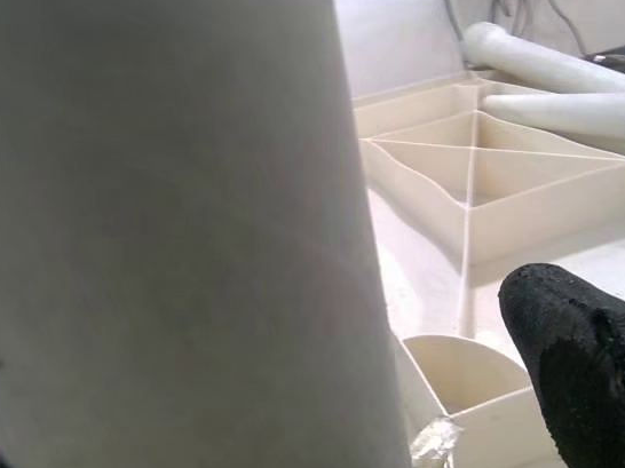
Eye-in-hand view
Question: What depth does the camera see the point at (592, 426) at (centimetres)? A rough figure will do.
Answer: 6 cm

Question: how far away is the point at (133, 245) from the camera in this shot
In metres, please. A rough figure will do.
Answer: 0.05 m

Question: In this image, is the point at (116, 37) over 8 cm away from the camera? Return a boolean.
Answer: false

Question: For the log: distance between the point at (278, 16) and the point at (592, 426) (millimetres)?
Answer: 68 mm

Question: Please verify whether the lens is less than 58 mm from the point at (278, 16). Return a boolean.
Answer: true

